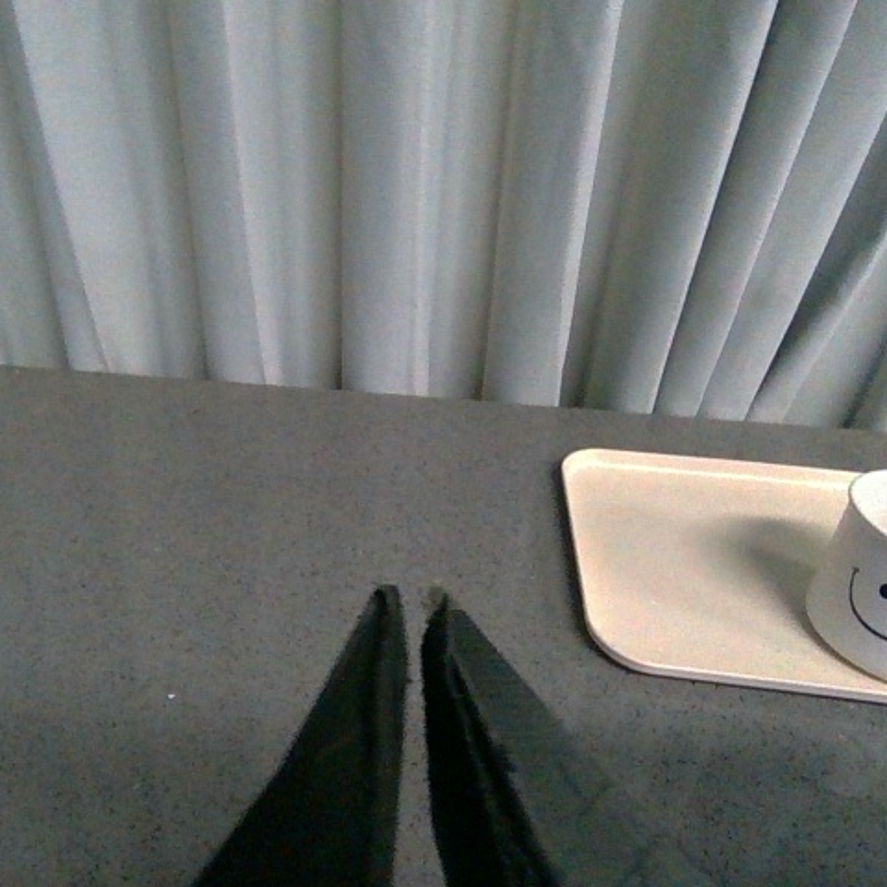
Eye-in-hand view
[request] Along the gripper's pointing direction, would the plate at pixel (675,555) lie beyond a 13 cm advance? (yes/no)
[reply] Yes.
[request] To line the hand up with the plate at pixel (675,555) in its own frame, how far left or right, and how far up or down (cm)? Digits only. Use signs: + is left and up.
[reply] (-22, -23)
